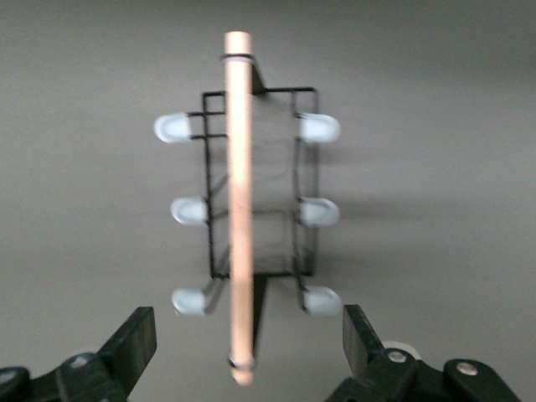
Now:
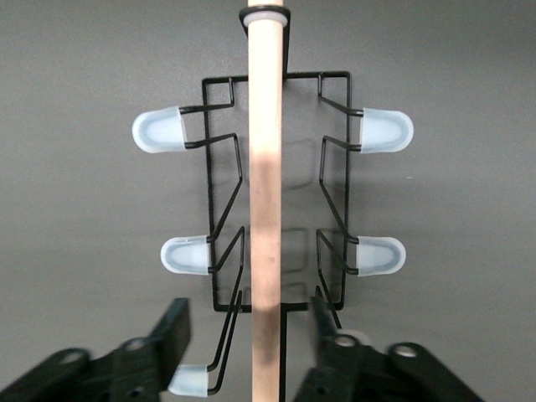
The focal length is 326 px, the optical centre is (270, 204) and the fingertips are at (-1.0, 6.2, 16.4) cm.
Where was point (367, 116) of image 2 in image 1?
[307, 120]
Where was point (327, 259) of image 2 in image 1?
[302, 236]
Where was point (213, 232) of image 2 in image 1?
[210, 213]
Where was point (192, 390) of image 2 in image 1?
[192, 309]
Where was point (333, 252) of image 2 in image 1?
[305, 230]
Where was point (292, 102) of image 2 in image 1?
[271, 110]
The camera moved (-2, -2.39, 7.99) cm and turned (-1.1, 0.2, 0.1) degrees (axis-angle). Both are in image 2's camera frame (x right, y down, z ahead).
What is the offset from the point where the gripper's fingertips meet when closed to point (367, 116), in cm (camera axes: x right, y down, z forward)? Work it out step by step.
In image 1: (307, 120)
Lens distortion: small
Without the rotation = (307, 120) rotated by (1.1, -0.2, -0.1) degrees = (306, 113)
Disparity in x = 306 - 367 = -61 px
Pixels from centre = 306 - 270 = 36 px
Depth = (focal length * move right - pixels from centre * move ahead) / disparity = (326 * (-2) - 36 * 7.99) / (-61) = (-652 - 287.64) / (-61) = -939.64 / (-61) = 15.4 cm
Right of the camera = (x - centre x) * depth / focal length = (367 - 270) * 15.4 / 326 = 4.6 cm
Down from the camera = (y - centre y) * depth / focal length = (116 - 204) * 15.4 / 326 = -4.2 cm
From the fingertips = (right, down, depth) - fingertips = (4.6, -4.2, 15.4) - (-1.0, 6.2, 16.4) = (5.6, -10.4, -1.0) cm
Is that point where the fingertips would close? no
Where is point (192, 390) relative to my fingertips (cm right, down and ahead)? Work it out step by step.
In image 1: (192, 309)
Lens distortion: small
Without the rotation = (192, 309) rotated by (1.1, -0.2, -0.1) degrees = (191, 302)
Disparity in y = 302 - 390 = -88 px
Pixels from centre = 302 - 204 = 98 px
Depth = (focal length * move down - pixels from centre * move ahead) / disparity = (326 * (-2.39) - 98 * 7.99) / (-88) = (-779.14 - 783.02) / (-88) = -1562.16 / (-88) = 17.8 cm
Right of the camera = (x - centre x) * depth / focal length = (192 - 270) * 17.8 / 326 = -4.3 cm
Down from the camera = (y - centre y) * depth / focal length = (390 - 204) * 17.8 / 326 = 10.2 cm
From the fingertips = (right, down, depth) - fingertips = (-4.3, 10.2, 17.8) - (-1.0, 6.2, 16.4) = (-3.3, 4.0, 1.4) cm
Is that point where the fingertips would close? no
